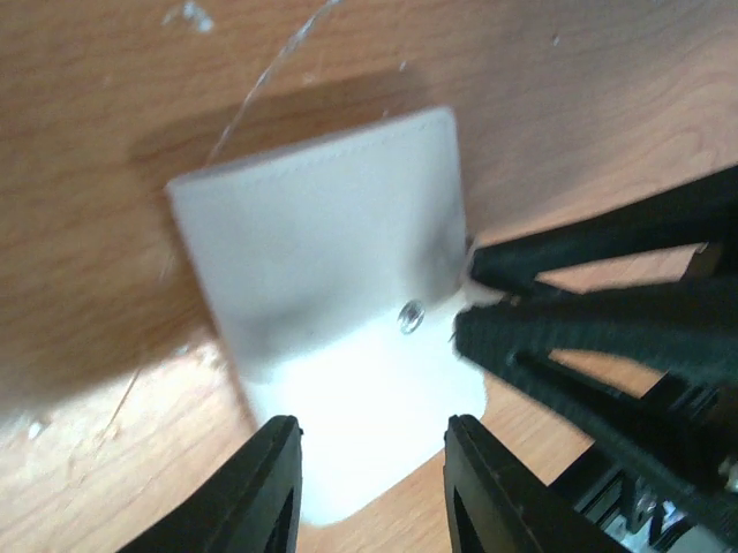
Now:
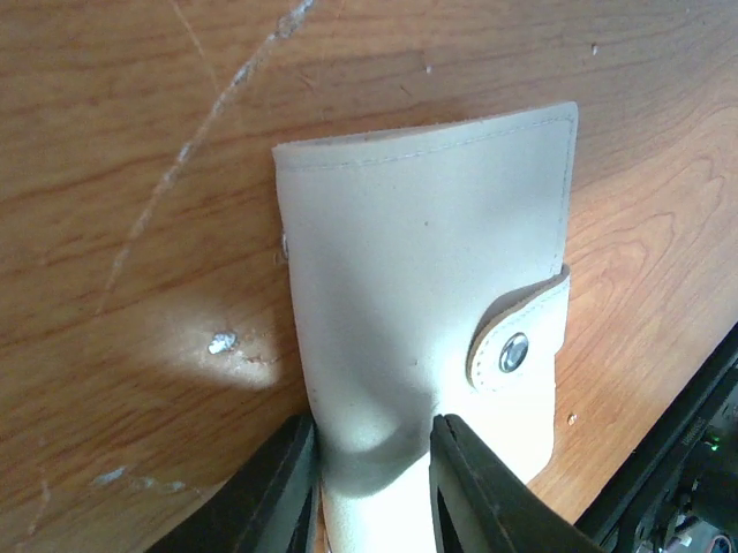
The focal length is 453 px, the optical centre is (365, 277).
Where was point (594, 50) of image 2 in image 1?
[555, 40]
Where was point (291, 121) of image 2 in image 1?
[299, 108]
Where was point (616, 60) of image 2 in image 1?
[579, 47]
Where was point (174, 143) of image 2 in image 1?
[222, 124]
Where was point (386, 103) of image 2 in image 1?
[370, 92]
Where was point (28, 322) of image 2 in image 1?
[136, 236]
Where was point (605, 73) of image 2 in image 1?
[569, 59]
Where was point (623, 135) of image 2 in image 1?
[593, 111]
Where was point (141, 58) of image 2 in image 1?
[201, 71]
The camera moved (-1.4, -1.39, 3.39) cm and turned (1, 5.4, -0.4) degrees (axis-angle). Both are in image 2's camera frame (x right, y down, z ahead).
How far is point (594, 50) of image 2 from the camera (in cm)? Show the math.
In image 1: (555, 40)
Lens distortion: small
Without the rotation = (555, 40) rotated by (-1, -5.4, 0.4) degrees = (507, 59)
Shift in x = 507 - 594 = -87 px
Pixels from centre = 507 - 365 = 142 px
Depth = (focal length * move right - pixels from centre * move ahead) / shift = (453 * (-1.4) - 142 * 3.39) / (-87) = (-634.2 - 481.38) / (-87) = -1115.58 / (-87) = 12.8 cm
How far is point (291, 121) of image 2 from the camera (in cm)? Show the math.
In image 1: (299, 108)
Lens distortion: small
Without the rotation = (299, 108) rotated by (-1, -5.4, 0.4) degrees = (256, 113)
Shift in x = 256 - 291 = -35 px
Pixels from centre = 256 - 365 = -109 px
Depth = (focal length * move right - pixels from centre * move ahead) / shift = (453 * (-1.4) - (-109) * 3.39) / (-35) = (-634.2 - (-369.51)) / (-35) = -264.69 / (-35) = 7.6 cm
